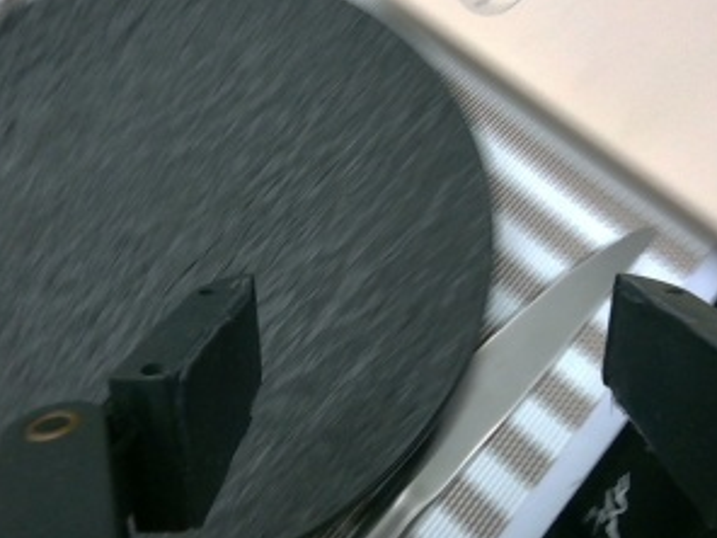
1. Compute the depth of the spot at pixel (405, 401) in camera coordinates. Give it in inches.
5.9 inches.
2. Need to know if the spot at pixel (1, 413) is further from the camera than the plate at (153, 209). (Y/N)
N.
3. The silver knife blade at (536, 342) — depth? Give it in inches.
6.8 inches.
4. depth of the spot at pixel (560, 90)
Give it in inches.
8.0 inches.
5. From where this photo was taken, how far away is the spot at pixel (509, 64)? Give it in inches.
8.1 inches.
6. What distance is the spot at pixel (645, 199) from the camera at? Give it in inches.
7.4 inches.
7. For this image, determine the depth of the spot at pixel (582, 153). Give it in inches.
7.6 inches.
